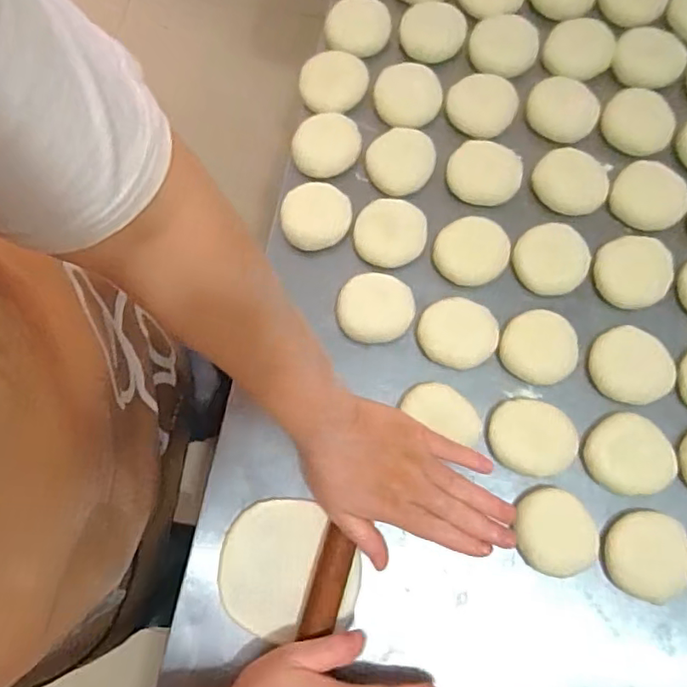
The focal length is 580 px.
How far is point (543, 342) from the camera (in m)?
0.501
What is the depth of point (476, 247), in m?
0.532
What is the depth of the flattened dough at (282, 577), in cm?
48.1
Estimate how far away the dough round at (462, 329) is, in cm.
51.6
